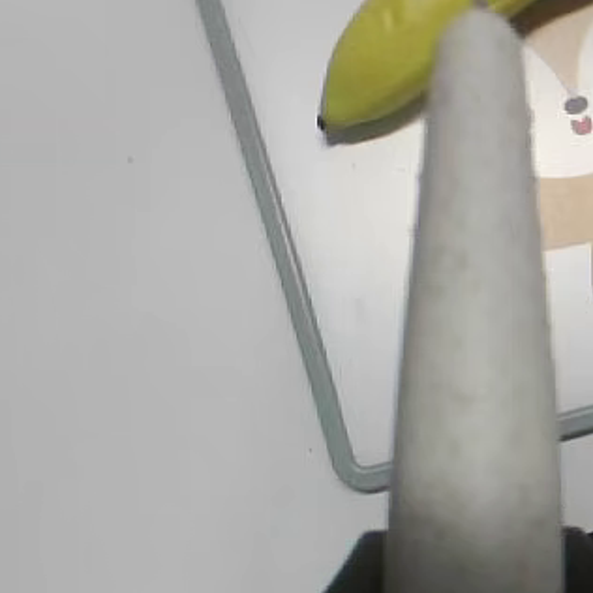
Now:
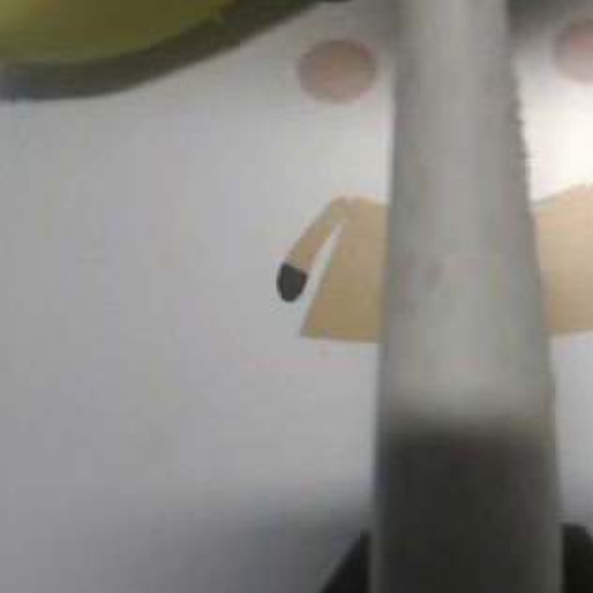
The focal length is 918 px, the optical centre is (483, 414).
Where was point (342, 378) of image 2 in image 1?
[547, 267]
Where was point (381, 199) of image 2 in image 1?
[553, 175]
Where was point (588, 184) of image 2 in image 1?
out of view
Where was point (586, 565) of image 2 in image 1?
on the gripper
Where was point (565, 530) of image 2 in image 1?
on the gripper
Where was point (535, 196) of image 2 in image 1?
out of view
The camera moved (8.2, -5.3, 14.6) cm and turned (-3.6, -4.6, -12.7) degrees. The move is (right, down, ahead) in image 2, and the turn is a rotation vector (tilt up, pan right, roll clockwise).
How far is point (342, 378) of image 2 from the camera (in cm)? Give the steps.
In image 1: (547, 267)
Lens distortion: small
Without the rotation = (547, 267) rotated by (3.6, 4.6, 12.7) degrees = (660, 232)
Disparity in x = 660 - 342 = 318 px
Pixels from centre = 660 - 483 = 177 px
Depth = (focal length * move right - pixels from centre * move ahead) / disparity = (918 * 8.2 - 177 * 14.6) / 318 = (7527.6 - 2584.2) / 318 = 4943.4 / 318 = 15.5 cm
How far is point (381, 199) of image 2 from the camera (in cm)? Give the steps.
In image 1: (553, 175)
Lens distortion: small
Without the rotation = (553, 175) rotated by (3.6, 4.6, 12.7) degrees = (688, 140)
Disparity in x = 688 - 381 = 307 px
Pixels from centre = 688 - 483 = 205 px
Depth = (focal length * move right - pixels from centre * move ahead) / disparity = (918 * 8.2 - 205 * 14.6) / 307 = (7527.6 - 2993) / 307 = 4534.6 / 307 = 14.8 cm
